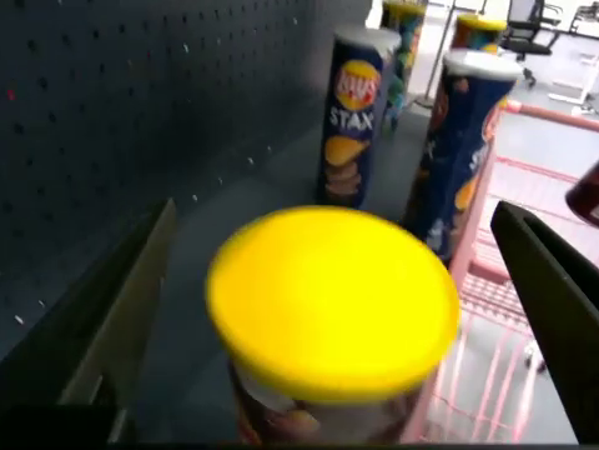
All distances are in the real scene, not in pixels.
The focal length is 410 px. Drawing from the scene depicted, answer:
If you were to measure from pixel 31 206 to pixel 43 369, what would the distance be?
0.299m

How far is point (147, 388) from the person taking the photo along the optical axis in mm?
305

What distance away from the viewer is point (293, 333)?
0.109 metres

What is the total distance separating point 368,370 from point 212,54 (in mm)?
435

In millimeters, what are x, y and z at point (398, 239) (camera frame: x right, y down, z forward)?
(35, 5, 145)

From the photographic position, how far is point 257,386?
0.113m

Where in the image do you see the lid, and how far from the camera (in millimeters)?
(332, 300), 118 millimeters

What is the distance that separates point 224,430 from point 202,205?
0.289 metres

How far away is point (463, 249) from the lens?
18.35 inches

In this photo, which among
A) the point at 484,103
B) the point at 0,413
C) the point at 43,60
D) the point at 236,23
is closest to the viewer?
the point at 0,413

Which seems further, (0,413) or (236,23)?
(236,23)

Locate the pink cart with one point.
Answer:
[487,298]

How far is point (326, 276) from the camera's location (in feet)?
0.411

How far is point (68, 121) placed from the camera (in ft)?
1.053

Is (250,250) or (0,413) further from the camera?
(250,250)

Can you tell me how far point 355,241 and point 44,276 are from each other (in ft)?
1.014

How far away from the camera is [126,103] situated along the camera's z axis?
0.367m

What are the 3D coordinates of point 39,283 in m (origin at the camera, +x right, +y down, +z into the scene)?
(-0.214, 0.048, 0.340)

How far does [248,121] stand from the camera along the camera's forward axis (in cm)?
57.1
